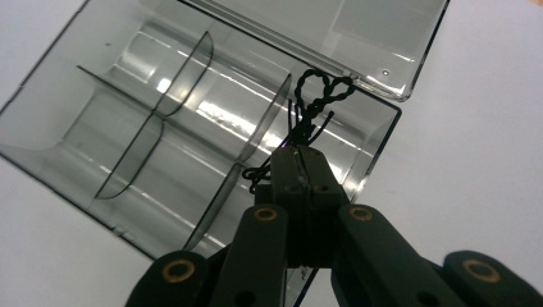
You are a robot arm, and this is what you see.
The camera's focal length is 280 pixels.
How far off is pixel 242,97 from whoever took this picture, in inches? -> 7 inches.
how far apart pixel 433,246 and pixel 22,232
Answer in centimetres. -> 26 centimetres.
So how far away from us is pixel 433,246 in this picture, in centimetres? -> 17 centimetres.
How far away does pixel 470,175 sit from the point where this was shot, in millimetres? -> 173 millimetres.
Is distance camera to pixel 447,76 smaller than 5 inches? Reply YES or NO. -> NO.
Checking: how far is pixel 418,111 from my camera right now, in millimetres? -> 182 millimetres.
